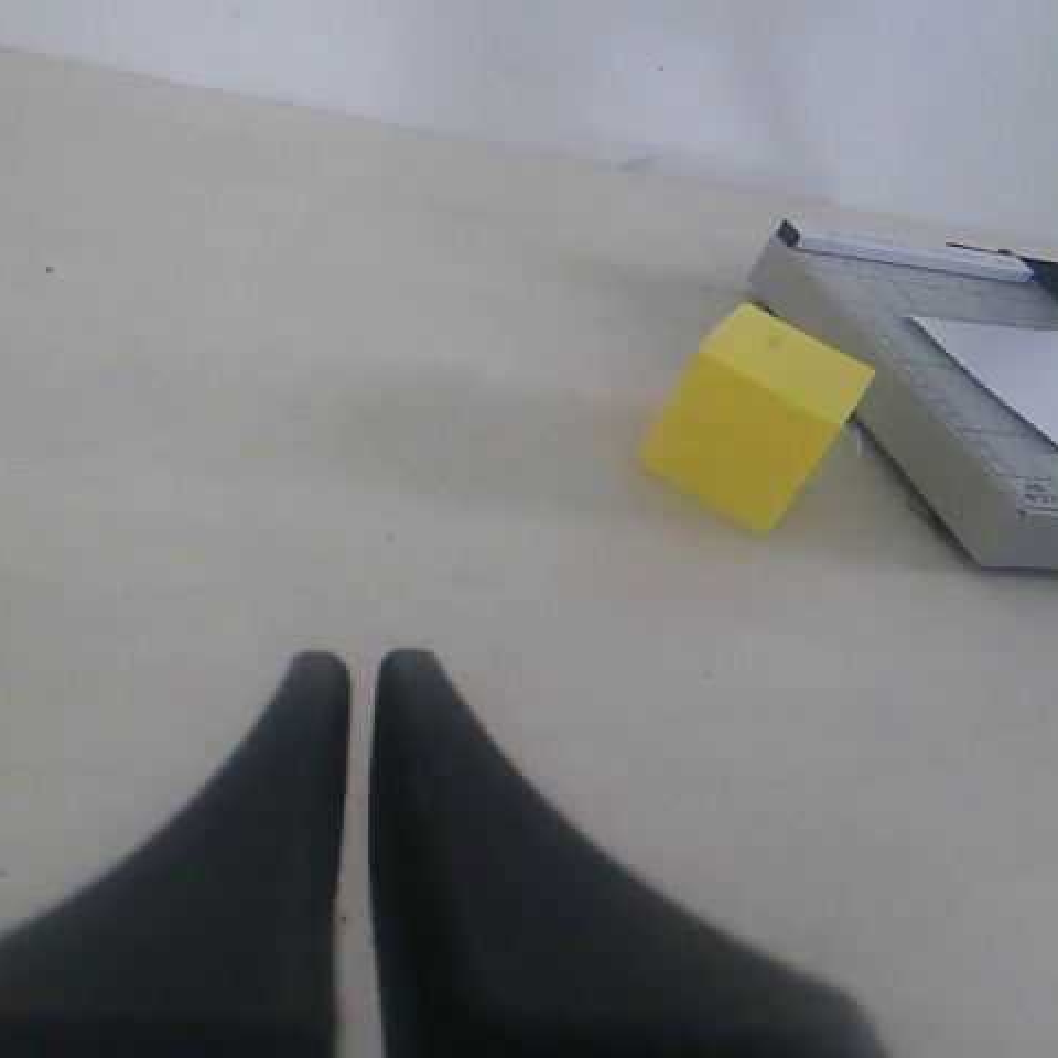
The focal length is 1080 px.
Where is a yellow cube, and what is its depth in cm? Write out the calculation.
Position in the image: (765, 395)
Endpoints: (703, 500), (803, 334)
Apparent size = sqrt((803 - 703)^2 + (500 - 334)^2) = 194 px
True size: about 7.9 cm
Distance from the camera = focal length * true size / apparent size = 1080 * 7.9 / 194 = 44.0 cm
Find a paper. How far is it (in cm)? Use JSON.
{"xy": [1030, 369], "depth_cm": 54.0}
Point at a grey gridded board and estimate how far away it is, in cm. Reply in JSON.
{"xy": [1006, 490], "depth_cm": 44.7}
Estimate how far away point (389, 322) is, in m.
0.492
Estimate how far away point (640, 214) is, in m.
0.661
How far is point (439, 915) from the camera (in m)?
0.066
